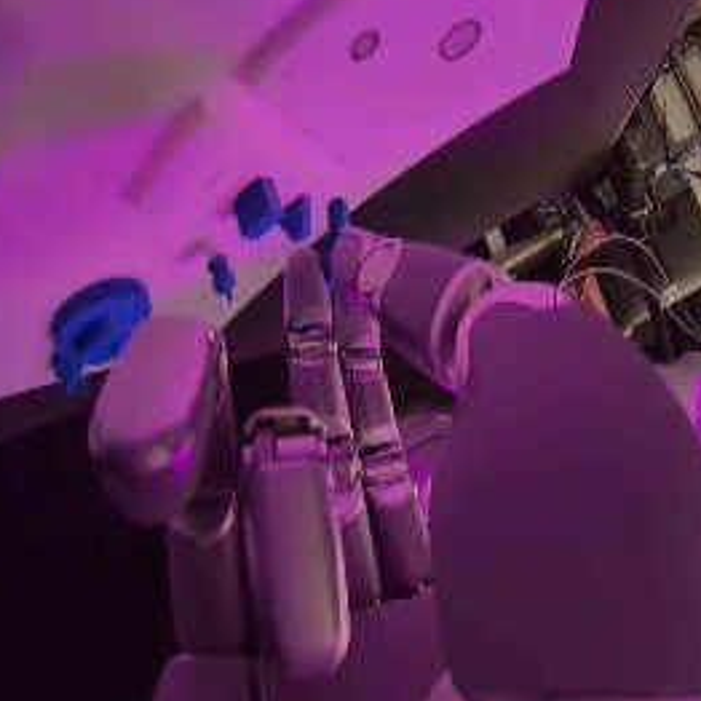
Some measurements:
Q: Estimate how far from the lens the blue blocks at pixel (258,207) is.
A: Roughly 17.5 centimetres
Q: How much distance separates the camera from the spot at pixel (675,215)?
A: Roughly 95.1 centimetres
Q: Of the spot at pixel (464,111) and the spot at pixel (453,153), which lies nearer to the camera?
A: The spot at pixel (464,111)
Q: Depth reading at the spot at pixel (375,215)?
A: Roughly 31.0 centimetres
